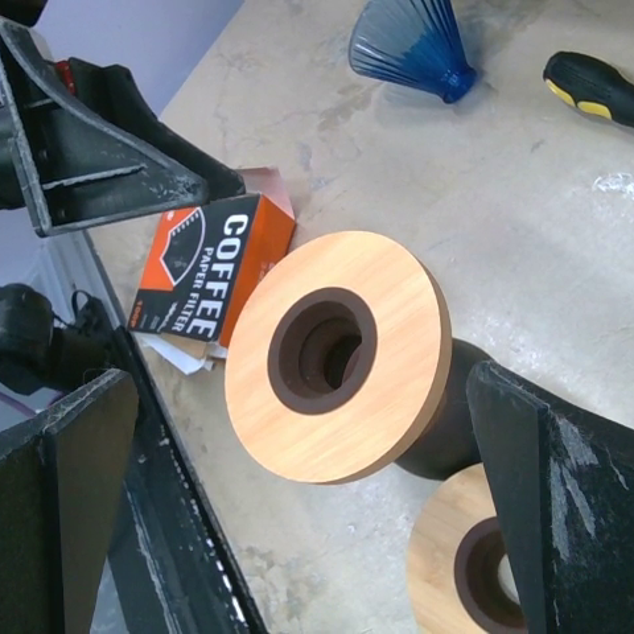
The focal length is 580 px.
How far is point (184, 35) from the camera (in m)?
0.712
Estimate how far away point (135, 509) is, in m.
0.518
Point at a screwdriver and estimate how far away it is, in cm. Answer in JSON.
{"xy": [587, 82], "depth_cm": 35.9}
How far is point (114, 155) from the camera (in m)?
0.291
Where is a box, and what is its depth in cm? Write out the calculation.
Pixel: (221, 241)
Endpoints: (156, 349), (262, 169)
Apparent size = sqrt((262 - 156)^2 + (349 - 169)^2) = 209 px
Actual size ≈ 18.2 cm
Distance from the camera = focal length * actual size / apparent size = 580 * 18.2 / 209 = 50.5 cm
